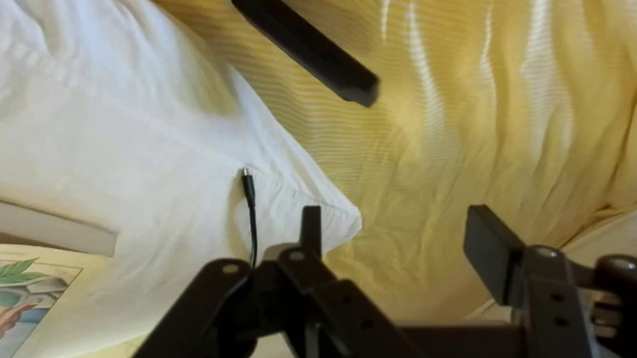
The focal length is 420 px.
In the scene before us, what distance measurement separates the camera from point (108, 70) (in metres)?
0.260

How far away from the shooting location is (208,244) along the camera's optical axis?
0.343m

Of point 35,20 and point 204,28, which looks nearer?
point 35,20

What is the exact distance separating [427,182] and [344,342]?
2.087 feet

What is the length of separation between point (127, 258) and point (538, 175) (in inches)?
27.95

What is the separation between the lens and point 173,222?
0.313 m

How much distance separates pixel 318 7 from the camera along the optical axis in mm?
394

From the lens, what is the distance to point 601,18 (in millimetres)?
504

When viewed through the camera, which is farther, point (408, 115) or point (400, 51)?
point (408, 115)

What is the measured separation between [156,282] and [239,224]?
79 mm

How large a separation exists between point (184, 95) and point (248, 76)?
0.136 meters

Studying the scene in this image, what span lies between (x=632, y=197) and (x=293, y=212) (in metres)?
0.893

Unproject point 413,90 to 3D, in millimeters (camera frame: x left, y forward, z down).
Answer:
(-114, 505, -107)

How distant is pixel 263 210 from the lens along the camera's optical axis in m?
0.367

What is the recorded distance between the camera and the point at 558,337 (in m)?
0.081

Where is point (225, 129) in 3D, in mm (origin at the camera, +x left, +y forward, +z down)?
(74, 334, -40)

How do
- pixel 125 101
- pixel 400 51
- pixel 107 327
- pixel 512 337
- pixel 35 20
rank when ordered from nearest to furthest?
pixel 512 337
pixel 35 20
pixel 125 101
pixel 107 327
pixel 400 51

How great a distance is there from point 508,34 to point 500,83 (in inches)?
3.03

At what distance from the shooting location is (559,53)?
0.526 m

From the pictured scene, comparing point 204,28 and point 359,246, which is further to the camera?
point 359,246

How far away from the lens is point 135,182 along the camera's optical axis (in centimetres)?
28.1

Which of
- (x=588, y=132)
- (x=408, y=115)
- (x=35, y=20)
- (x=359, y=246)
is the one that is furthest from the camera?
(x=359, y=246)

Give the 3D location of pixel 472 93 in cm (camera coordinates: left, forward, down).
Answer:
(-19.8, 53.6, -11.0)
